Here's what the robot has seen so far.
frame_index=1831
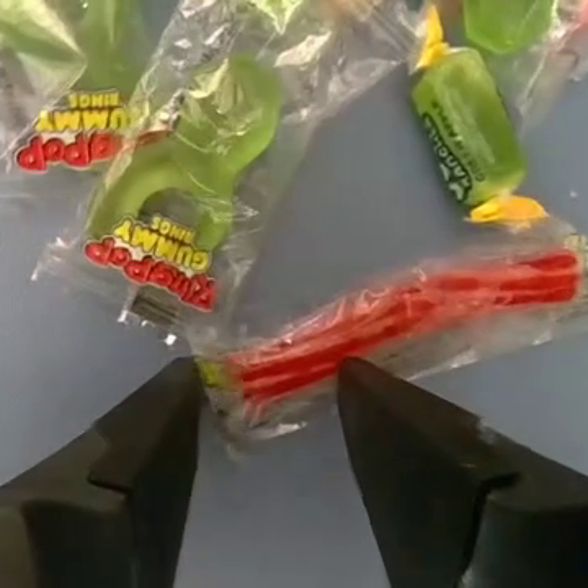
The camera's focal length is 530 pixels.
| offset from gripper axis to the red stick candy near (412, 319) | 3 centimeters right, then 1 centimeter up |
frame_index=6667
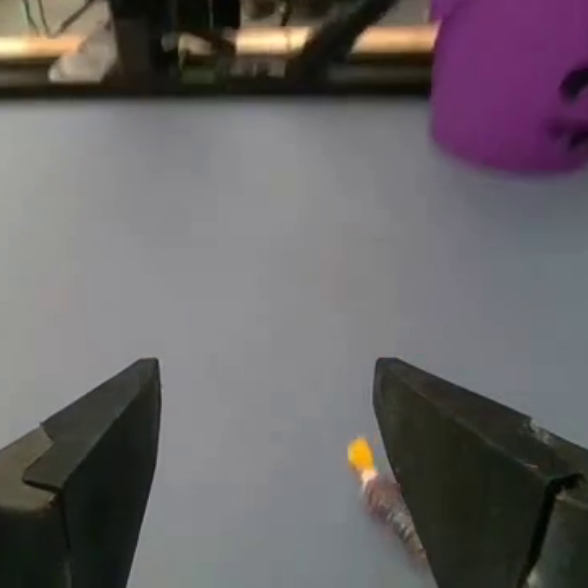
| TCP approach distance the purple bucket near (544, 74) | 23 centimeters |
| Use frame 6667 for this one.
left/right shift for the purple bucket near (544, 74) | 17 centimeters right |
